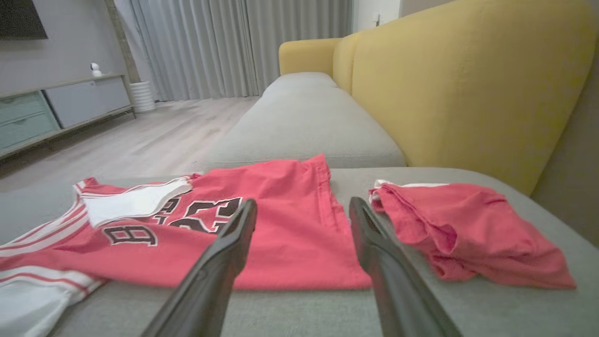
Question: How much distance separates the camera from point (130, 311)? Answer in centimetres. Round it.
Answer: approx. 20 centimetres

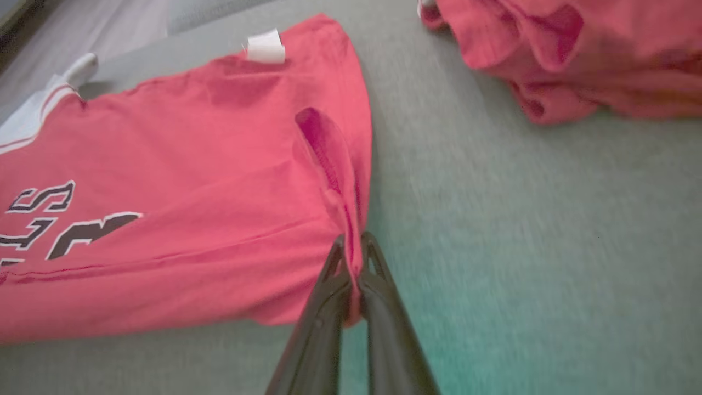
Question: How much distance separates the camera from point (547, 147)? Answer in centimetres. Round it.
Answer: approx. 14 centimetres

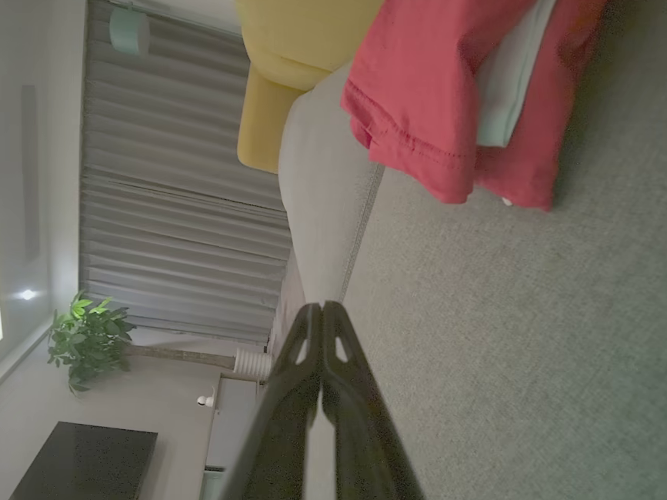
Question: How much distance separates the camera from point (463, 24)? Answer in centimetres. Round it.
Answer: approx. 15 centimetres

